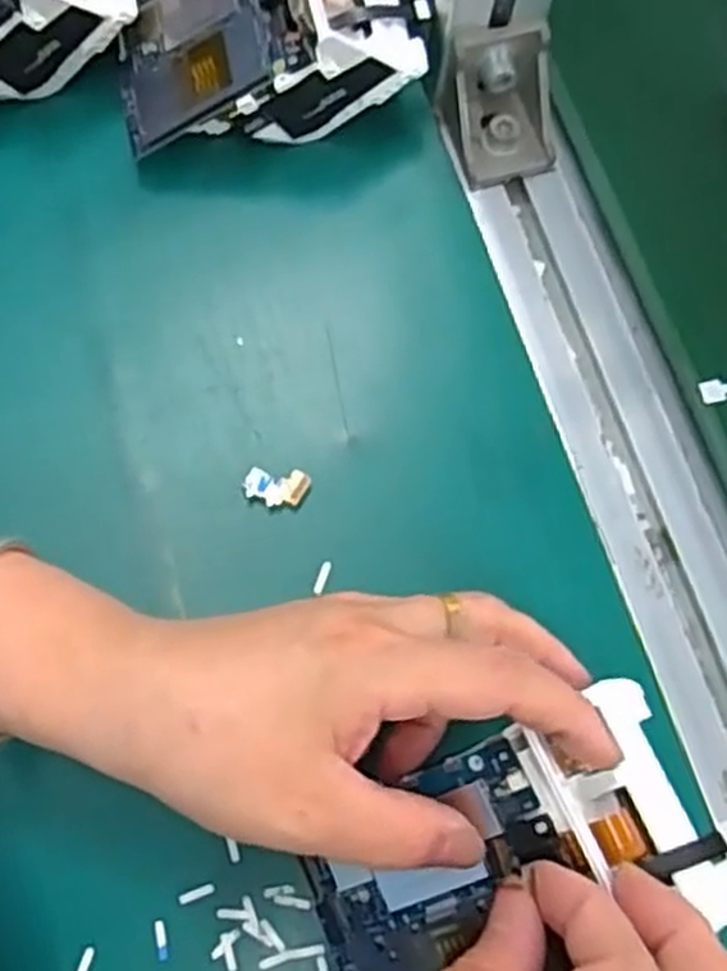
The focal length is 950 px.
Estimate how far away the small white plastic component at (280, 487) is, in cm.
34.1
